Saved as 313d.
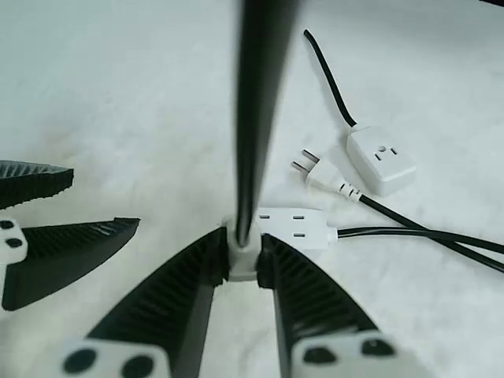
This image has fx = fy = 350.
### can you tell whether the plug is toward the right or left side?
right

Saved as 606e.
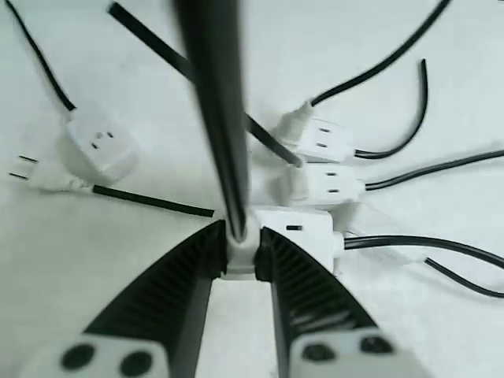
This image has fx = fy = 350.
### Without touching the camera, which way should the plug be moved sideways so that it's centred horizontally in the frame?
right

